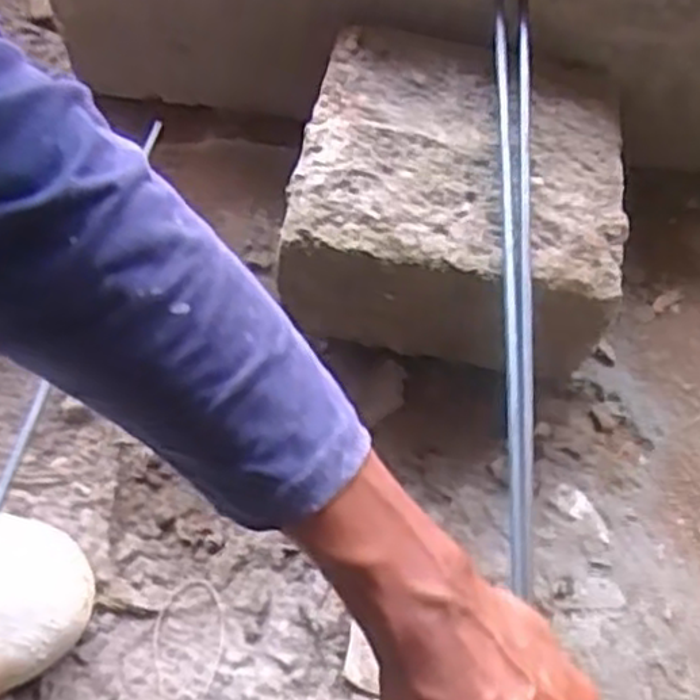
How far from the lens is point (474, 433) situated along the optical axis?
1.982ft

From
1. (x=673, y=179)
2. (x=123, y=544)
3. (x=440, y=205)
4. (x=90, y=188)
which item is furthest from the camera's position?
(x=673, y=179)

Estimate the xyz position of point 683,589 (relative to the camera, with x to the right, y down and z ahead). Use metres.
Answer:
(0.195, 0.140, 0.546)

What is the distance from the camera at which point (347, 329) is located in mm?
595

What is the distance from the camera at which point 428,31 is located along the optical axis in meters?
0.625

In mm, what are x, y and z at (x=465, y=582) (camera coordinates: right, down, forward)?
(50, 99, 409)

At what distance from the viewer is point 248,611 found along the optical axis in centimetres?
58.1

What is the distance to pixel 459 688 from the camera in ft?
1.288

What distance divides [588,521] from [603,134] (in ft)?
0.800

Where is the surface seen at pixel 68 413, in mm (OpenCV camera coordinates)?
(-185, 41, 645)

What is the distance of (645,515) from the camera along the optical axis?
57.1cm

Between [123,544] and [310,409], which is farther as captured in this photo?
[123,544]

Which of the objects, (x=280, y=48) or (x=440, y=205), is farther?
(x=280, y=48)

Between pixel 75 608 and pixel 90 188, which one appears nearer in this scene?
pixel 90 188

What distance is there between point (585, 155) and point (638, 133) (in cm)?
10.2

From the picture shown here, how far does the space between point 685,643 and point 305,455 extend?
28.7 cm

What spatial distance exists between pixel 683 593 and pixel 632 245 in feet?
0.795

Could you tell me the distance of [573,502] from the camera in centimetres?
57.5

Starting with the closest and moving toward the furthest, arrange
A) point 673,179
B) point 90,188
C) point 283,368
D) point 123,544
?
1. point 90,188
2. point 283,368
3. point 123,544
4. point 673,179

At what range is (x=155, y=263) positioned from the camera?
1.137ft

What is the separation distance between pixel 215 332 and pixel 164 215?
1.87 inches

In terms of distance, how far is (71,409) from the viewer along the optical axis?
646 mm

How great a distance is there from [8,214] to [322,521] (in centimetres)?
16.3
